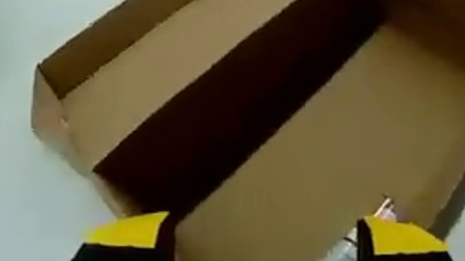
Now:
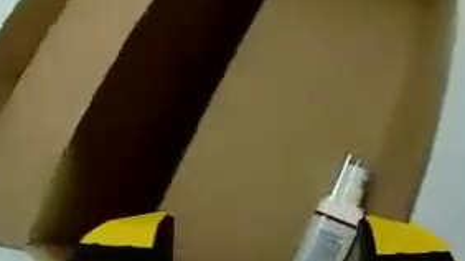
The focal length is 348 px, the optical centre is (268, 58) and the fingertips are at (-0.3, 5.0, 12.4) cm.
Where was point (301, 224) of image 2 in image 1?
[327, 246]
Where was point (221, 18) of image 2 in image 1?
[309, 63]
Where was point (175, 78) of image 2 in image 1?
[257, 99]
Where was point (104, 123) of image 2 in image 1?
[175, 121]
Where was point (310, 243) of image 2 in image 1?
out of view
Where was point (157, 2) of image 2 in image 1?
[256, 36]
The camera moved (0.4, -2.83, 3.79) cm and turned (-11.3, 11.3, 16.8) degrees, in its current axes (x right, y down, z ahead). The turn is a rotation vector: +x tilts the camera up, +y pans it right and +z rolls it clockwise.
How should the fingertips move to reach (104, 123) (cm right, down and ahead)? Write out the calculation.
Match in image 1: (175, 121)
Lens distortion: too large to triangulate
Depth by eye ≈ 16.5 cm
Right of the camera ≈ -8.5 cm
Down from the camera ≈ 3.3 cm
From the fingertips = (right, down, depth) - fingertips = (-8.5, 3.3, 16.5) - (-0.3, 5.0, 12.4) = (-8.2, -1.7, 4.1) cm
Would the fingertips close on that exact spot? no
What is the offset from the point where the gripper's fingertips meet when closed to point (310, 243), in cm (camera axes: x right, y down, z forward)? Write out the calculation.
Match in image 1: out of view, so can't triangulate
Depth by eye ≈ 17.5 cm
Right of the camera ≈ 2.4 cm
Down from the camera ≈ 10.3 cm
From the fingertips = (right, down, depth) - fingertips = (2.4, 10.3, 17.5) - (-0.3, 5.0, 12.4) = (2.7, 5.3, 5.1) cm
Would the fingertips close on that exact spot? no
